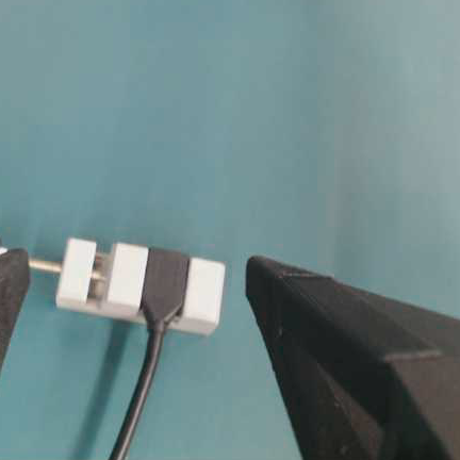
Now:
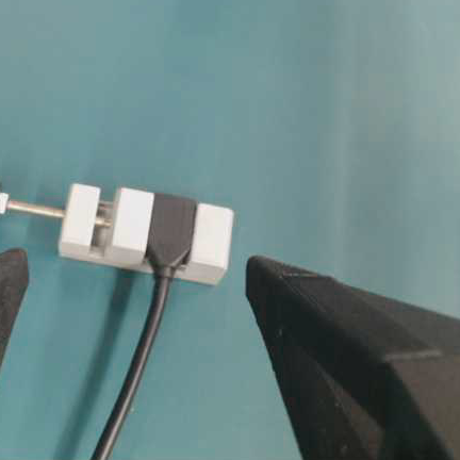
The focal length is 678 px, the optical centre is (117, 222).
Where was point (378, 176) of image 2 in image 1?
[367, 225]
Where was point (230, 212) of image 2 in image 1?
[222, 266]
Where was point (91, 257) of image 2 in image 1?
[87, 308]
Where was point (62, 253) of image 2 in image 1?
[59, 305]
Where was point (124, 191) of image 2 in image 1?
[119, 245]
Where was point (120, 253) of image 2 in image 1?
[116, 306]
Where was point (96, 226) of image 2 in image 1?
[92, 279]
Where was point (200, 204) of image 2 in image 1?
[193, 259]
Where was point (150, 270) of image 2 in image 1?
[145, 322]
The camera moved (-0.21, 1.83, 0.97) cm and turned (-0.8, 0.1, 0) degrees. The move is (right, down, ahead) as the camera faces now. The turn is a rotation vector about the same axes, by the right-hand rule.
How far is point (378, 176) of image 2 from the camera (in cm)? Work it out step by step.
Same point in image 1: (367, 225)
Lens distortion: small
With the camera's turn undone = (367, 225) rotated by (0.8, -0.1, 0) degrees = (366, 216)
Parallax in y = 216 − 176 = 40 px
Pixels from centre = 216 − 222 = -6 px
Depth = (focal length × move down − pixels from centre × move ahead) ÷ parallax = (678 × 1.83 − (-6) × 0.97) ÷ 40 = (1240.74 − (-5.82)) ÷ 40 = 1246.56 ÷ 40 = 31.2 cm
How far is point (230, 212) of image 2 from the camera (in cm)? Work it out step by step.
Same point in image 1: (222, 266)
Lens distortion: small
With the camera's turn undone = (222, 266) rotated by (0.8, -0.1, 0) degrees = (221, 256)
Parallax in y = 256 − 212 = 44 px
Pixels from centre = 256 − 222 = 34 px
Depth = (focal length × move down − pixels from centre × move ahead) ÷ parallax = (678 × 1.83 − 34 × 0.97) ÷ 44 = (1240.74 − 32.98) ÷ 44 = 1207.76 ÷ 44 = 27.4 cm
